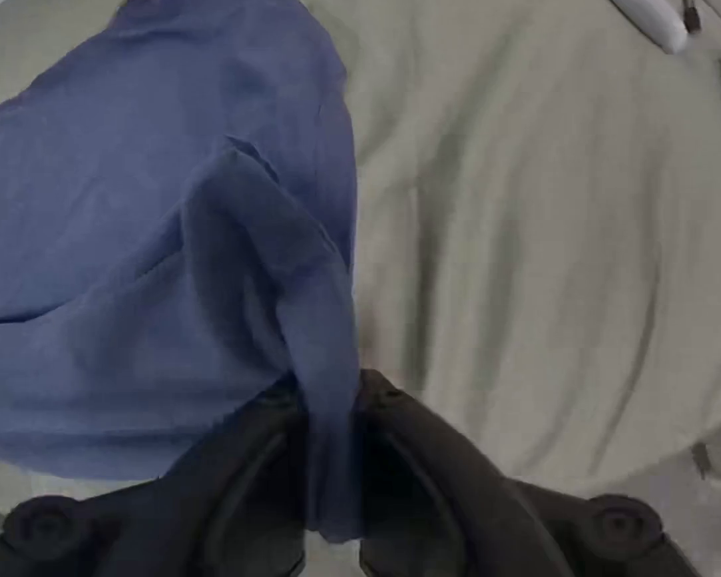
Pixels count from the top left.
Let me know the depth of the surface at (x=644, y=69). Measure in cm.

20.3

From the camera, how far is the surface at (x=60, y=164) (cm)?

22.7

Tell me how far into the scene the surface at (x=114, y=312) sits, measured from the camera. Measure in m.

0.186

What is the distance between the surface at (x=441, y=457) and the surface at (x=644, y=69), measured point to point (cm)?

30.9

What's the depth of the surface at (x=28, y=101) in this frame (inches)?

9.7

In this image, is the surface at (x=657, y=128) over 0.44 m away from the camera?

nope

